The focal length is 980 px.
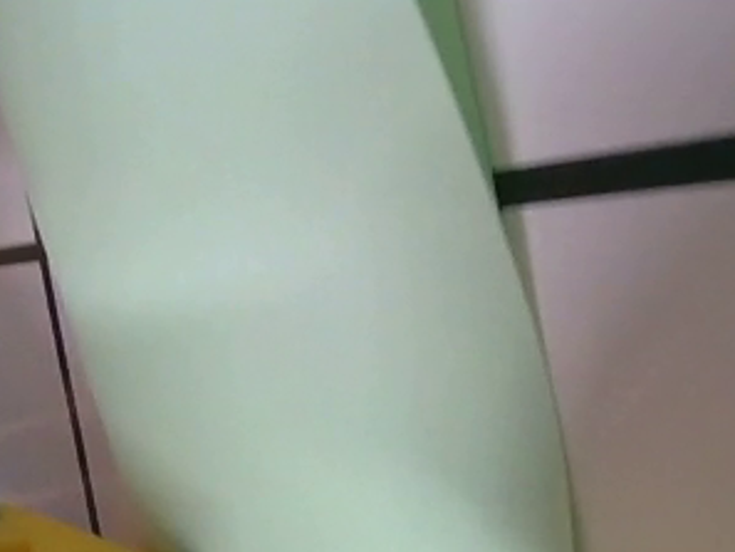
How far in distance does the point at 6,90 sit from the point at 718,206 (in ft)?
0.473

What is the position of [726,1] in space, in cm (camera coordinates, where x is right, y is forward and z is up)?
(2.8, 7.7, 2.2)

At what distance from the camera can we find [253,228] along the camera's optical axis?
0.429ft

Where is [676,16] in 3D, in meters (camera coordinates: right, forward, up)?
(0.025, 0.080, 0.021)

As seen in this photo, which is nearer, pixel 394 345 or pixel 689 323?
pixel 689 323

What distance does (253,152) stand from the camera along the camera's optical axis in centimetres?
12.8

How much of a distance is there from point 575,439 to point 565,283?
16mm

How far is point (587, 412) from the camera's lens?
0.094 metres

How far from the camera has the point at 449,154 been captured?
4.02 inches

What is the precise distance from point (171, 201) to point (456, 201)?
0.058m

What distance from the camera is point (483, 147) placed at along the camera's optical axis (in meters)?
0.099

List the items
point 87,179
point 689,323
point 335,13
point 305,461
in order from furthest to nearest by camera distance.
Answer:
point 87,179
point 305,461
point 335,13
point 689,323

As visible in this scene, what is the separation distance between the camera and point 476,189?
0.100 m

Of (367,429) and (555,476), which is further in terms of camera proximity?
(367,429)

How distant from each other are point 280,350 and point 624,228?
0.058 m

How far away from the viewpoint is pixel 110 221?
161 mm

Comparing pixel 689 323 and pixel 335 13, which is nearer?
pixel 689 323

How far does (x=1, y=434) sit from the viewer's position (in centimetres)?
22.1

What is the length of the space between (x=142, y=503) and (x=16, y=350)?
5.3cm

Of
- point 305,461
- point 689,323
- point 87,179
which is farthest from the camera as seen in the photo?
point 87,179

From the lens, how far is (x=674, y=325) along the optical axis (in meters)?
0.086

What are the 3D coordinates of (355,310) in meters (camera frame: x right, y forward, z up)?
(-0.002, 0.118, -0.004)

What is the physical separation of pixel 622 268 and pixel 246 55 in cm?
6.0
